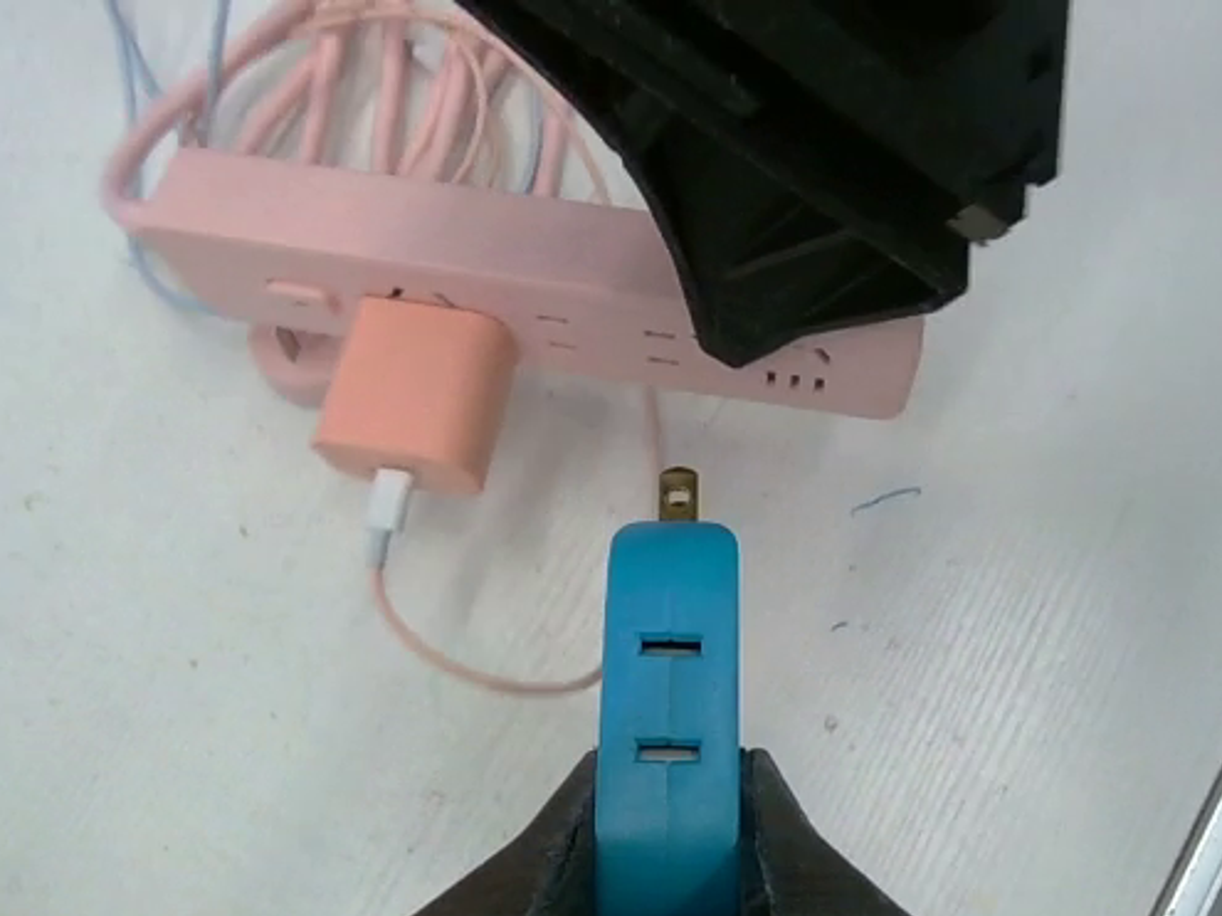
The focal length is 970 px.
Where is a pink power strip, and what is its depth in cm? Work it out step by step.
Location: (280, 245)
Edge pixels: (515, 341), (537, 197)
Apparent size = √((537 − 515)² + (341 − 197)²) = 146 px
Physical size ≈ 3.5 cm
Depth = focal length × physical size ÷ apparent size = 970 × 3.5 ÷ 146 = 23.3 cm
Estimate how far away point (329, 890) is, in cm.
29.0
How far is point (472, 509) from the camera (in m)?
0.310
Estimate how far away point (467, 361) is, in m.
0.235
